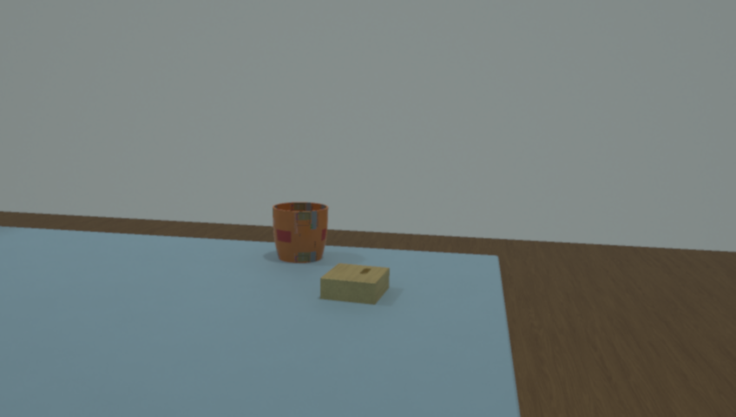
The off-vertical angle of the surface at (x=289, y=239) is 6°.
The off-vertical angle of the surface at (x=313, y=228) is 3°.
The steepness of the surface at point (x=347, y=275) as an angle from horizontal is 1°.
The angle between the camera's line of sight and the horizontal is 10°.
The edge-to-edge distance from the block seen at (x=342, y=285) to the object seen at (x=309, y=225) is 0.088 meters.
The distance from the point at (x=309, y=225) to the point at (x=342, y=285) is 0.154 meters.
